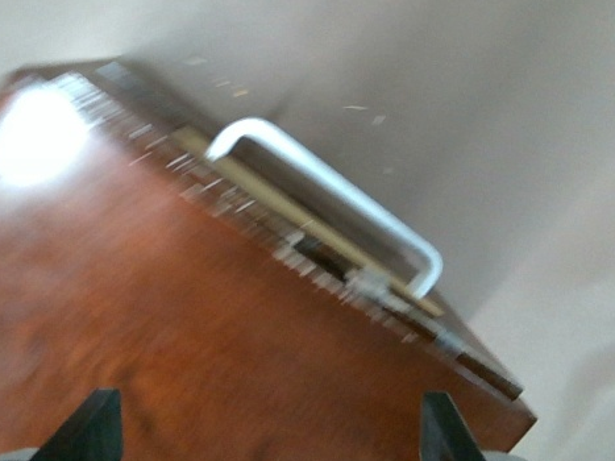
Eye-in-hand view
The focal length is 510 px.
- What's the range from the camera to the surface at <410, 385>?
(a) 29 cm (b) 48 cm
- (a) 29 cm
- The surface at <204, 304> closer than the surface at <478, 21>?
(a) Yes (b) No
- (a) Yes
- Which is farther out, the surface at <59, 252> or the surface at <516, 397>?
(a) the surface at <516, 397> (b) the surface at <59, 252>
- (a) the surface at <516, 397>
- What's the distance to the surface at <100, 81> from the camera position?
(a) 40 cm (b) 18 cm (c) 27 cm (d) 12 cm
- (c) 27 cm
